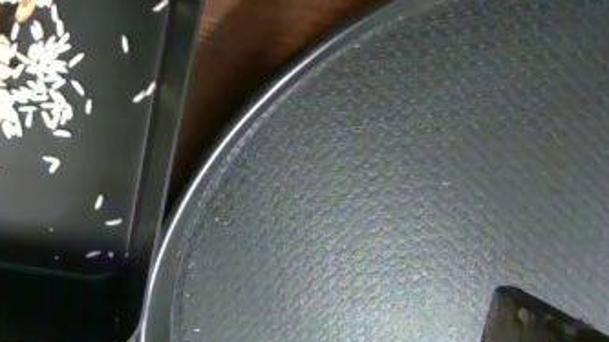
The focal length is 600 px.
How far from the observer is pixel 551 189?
10.99 inches

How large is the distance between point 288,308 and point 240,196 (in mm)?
62

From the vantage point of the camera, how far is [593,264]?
300mm

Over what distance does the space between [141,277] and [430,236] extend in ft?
0.418

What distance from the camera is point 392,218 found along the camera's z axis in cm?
27.1

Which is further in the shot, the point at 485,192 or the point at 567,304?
the point at 567,304

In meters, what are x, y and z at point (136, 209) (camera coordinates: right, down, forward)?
(-0.072, 0.017, 0.247)

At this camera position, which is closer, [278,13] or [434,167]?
[278,13]

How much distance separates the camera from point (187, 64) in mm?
203

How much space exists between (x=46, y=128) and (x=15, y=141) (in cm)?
1.4

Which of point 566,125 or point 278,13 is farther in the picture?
point 566,125

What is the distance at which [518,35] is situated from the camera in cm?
24.6

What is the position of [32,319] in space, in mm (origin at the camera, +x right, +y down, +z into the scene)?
(-110, 61, 232)

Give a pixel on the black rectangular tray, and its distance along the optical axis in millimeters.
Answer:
(145, 149), 236 millimeters

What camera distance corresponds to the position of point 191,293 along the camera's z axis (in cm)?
27.0

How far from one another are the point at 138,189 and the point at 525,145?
0.537 ft

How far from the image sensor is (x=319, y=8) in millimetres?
229

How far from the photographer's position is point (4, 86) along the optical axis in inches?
8.39
